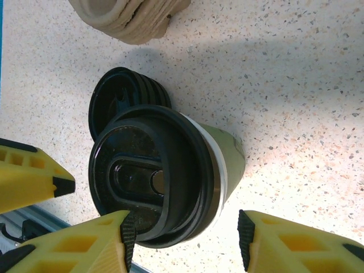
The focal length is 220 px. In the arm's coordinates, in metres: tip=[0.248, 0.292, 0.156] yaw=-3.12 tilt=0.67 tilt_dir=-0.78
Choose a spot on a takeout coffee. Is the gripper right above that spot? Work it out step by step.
Takeout coffee: at (171, 182)
Spot straight below the gripper: (217, 200)
Gap right in the image ≈ -0.015 m
Gap up in the image ≈ 0.013 m
Image right, in the arm's axes = (cos(yaw), sin(yaw)) = (cos(-3.12), sin(-3.12)) = (-1.000, -0.022)
Image up, in the arm's axes = (-sin(yaw), cos(yaw)) = (0.022, -1.000)
Move = gap right × image right + gap up × image up = -0.015 × (-1.000, -0.022) + 0.013 × (0.022, -1.000) = (0.015, -0.013) m
Target = tip + move = (0.248, 0.292) + (0.015, -0.013) = (0.263, 0.279) m
Length of the move = √(0.015² + (-0.013)²) = 0.01985 m
Lined up (within 0.02 m)? 0.01985 < 0.02, so yes
